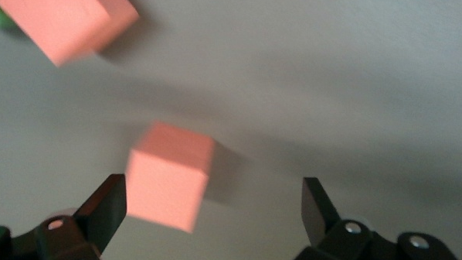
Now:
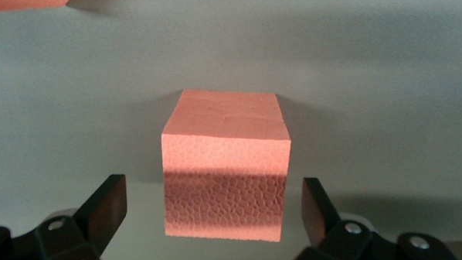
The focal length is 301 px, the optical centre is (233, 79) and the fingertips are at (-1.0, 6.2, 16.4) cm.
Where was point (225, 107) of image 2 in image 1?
[178, 142]
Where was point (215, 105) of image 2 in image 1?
[173, 139]
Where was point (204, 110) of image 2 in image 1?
[165, 140]
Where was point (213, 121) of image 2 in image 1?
[167, 149]
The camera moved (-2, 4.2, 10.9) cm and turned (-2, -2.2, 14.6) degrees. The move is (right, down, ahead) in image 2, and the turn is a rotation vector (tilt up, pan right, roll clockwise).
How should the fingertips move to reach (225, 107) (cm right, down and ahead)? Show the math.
Same point in image 1: (178, 142)
Lens distortion: small
With the camera's turn undone = (178, 142) rotated by (2, 2.2, -14.6) degrees = (206, 141)
Disparity in y = 141 - 107 = 34 px
Pixels from centre = 141 - 79 = 62 px
Depth = (focal length * move down - pixels from centre * move ahead) / disparity = (301 * 4.2 - 62 * 10.9) / 34 = (1264.2 - 675.8) / 34 = 588.4 / 34 = 17.3 cm
Right of the camera = (x - centre x) * depth / focal length = (225 - 233) * 17.3 / 301 = -0.5 cm
Down from the camera = (y - centre y) * depth / focal length = (107 - 79) * 17.3 / 301 = 1.6 cm
Offset = (right, down, depth) - fingertips = (-0.5, 1.6, 17.3) - (-1.0, 6.2, 16.4) = (0.5, -4.6, 0.9) cm
Between the fingers? no
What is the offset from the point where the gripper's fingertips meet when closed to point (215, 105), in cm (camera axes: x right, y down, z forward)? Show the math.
Same point in image 1: (173, 139)
Lens distortion: small
With the camera's turn undone = (173, 139) rotated by (2, 2.2, -14.6) degrees = (201, 139)
Disparity in y = 139 - 105 = 34 px
Pixels from centre = 139 - 79 = 60 px
Depth = (focal length * move down - pixels from centre * move ahead) / disparity = (301 * 4.2 - 60 * 10.9) / 34 = (1264.2 - 654) / 34 = 610.2 / 34 = 17.9 cm
Right of the camera = (x - centre x) * depth / focal length = (215 - 233) * 17.9 / 301 = -1.1 cm
Down from the camera = (y - centre y) * depth / focal length = (105 - 79) * 17.9 / 301 = 1.5 cm
Offset = (right, down, depth) - fingertips = (-1.1, 1.5, 17.9) - (-1.0, 6.2, 16.4) = (-0.1, -4.7, 1.5) cm
Between the fingers? no
